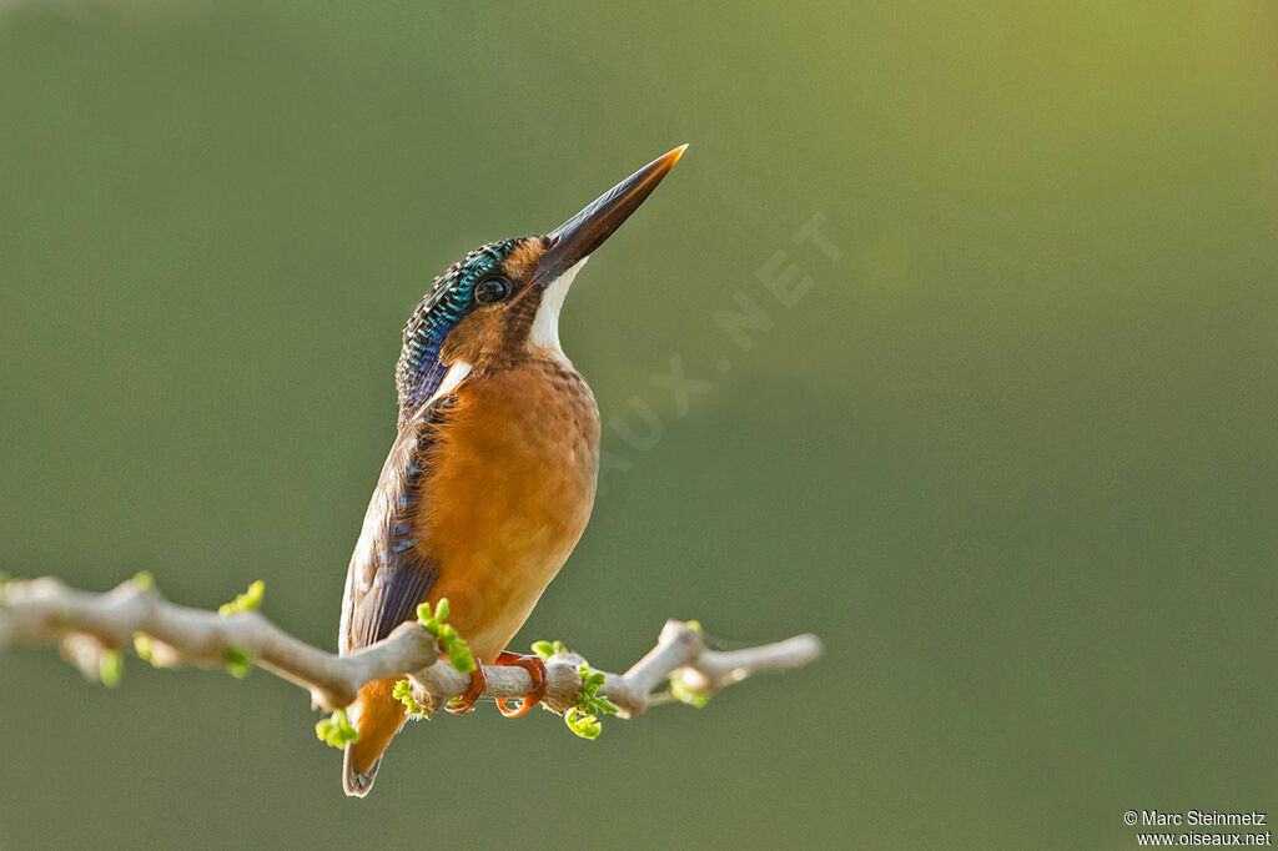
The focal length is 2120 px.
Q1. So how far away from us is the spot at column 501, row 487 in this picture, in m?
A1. roughly 0.410 m

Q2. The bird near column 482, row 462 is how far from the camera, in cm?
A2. roughly 41.2 cm

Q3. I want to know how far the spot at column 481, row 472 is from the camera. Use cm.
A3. roughly 41.2 cm

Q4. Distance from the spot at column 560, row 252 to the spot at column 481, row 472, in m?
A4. roughly 0.049 m

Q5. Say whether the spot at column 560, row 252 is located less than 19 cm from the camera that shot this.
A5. no

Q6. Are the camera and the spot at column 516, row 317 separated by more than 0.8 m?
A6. no

